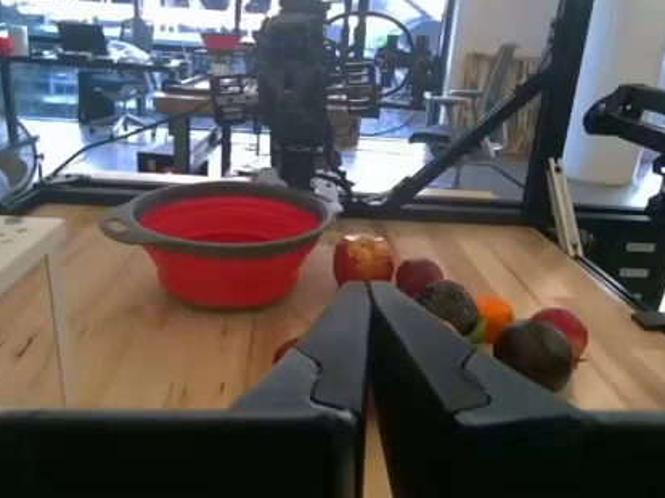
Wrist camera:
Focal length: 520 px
### If this photo were rotated a quarter turn clockwise, would the dark purple fruit seen at (445, 297) end up above or below the red apple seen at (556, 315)?
above

### If every pixel's x is replaced by image width minus x, does the dark purple fruit seen at (445, 297) then sit to the right or left of the red apple?
right

